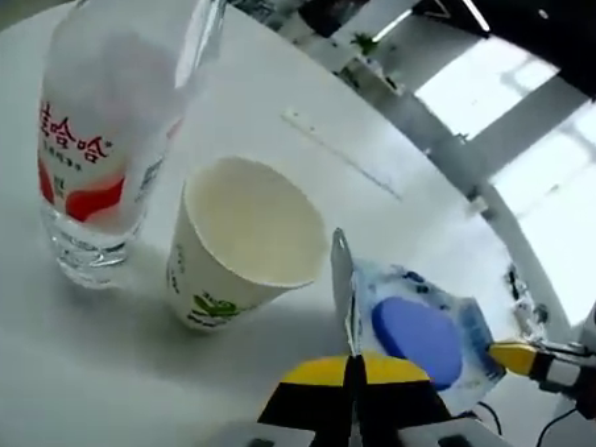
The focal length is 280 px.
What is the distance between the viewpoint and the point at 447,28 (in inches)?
143.41

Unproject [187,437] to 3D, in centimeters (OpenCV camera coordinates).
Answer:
(-6.3, 10.6, 10.4)

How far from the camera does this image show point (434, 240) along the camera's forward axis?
0.512m

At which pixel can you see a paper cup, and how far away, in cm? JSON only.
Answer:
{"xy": [235, 243], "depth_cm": 15.6}

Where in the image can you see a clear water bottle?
[115, 111]

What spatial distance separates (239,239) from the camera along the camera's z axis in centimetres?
15.5

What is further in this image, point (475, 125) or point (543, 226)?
point (475, 125)

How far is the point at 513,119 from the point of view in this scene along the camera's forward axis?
7.391ft

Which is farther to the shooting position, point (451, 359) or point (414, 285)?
point (414, 285)

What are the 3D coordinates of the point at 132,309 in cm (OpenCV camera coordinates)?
(-9.5, 4.5, 13.2)

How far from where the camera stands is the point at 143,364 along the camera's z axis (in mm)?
117

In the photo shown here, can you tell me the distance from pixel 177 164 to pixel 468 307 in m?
0.304

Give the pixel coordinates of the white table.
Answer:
(69, 376)

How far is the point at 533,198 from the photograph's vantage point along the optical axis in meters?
1.872

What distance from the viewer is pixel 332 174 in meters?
0.386

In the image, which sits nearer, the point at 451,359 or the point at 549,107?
the point at 451,359

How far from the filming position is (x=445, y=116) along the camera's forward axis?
312.1 centimetres

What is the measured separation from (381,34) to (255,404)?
20.760ft

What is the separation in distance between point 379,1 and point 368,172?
5405 millimetres

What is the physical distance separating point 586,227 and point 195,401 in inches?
104.94

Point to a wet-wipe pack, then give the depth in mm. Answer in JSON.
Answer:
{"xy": [418, 332], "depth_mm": 176}
